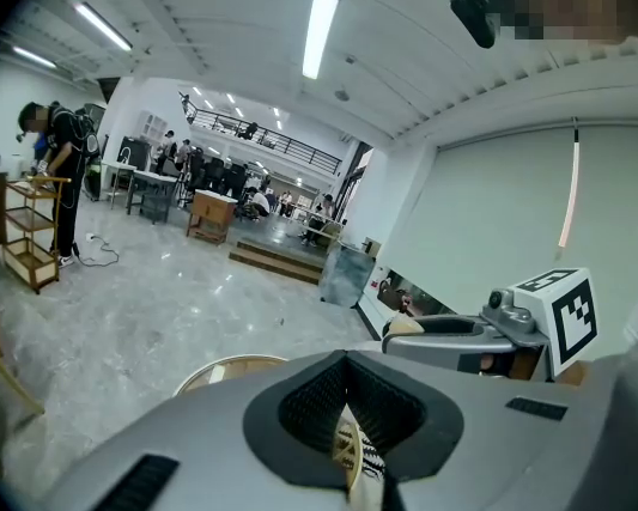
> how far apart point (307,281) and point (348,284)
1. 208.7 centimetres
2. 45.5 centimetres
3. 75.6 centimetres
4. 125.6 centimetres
3
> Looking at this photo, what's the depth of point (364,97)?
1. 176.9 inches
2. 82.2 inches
2
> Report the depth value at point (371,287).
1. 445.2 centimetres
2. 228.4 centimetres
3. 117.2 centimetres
2
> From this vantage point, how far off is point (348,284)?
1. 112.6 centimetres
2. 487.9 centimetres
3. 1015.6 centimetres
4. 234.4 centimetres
4
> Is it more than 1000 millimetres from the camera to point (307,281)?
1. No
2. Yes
2
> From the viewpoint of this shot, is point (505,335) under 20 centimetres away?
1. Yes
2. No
1
